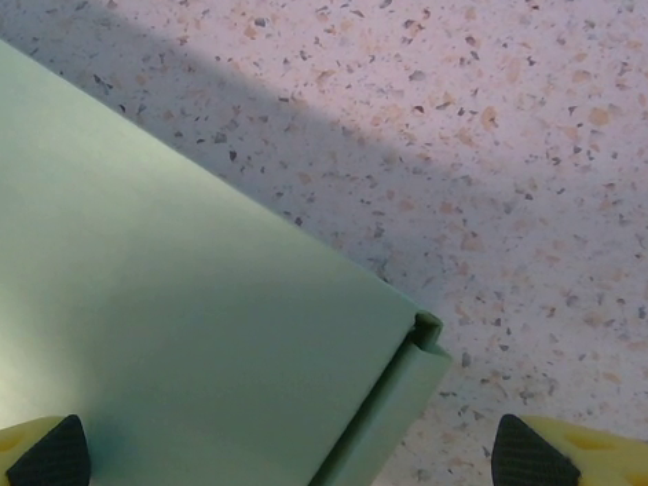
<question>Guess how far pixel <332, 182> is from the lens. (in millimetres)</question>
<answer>133 mm</answer>
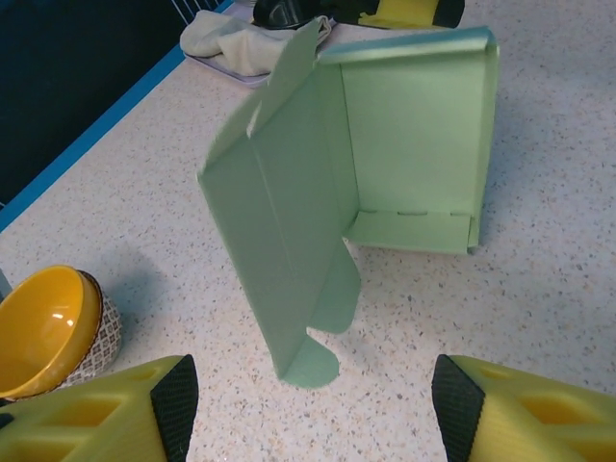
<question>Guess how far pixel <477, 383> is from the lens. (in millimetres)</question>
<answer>72 mm</answer>
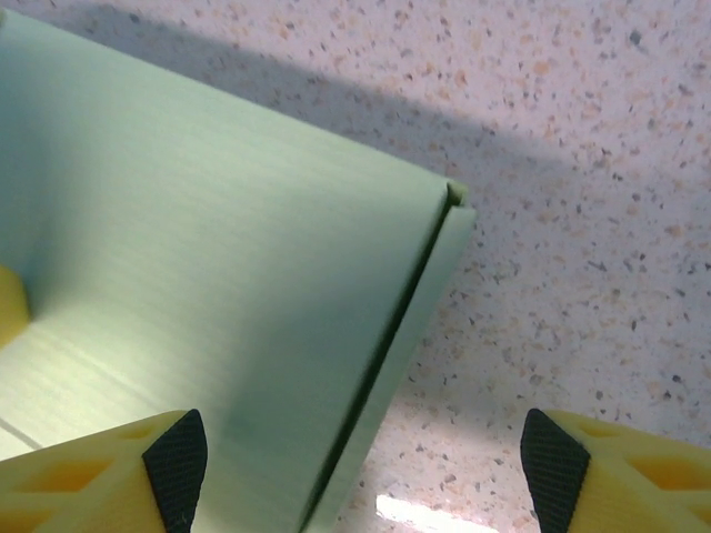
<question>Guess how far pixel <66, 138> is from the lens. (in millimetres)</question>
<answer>111 mm</answer>
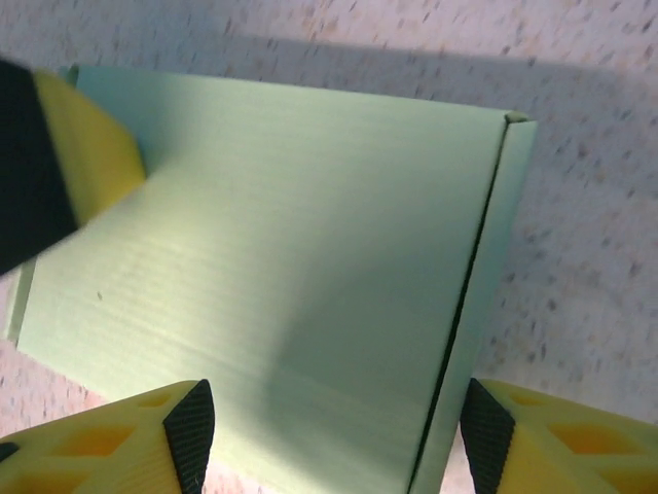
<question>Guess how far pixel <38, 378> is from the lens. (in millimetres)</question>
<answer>196 mm</answer>
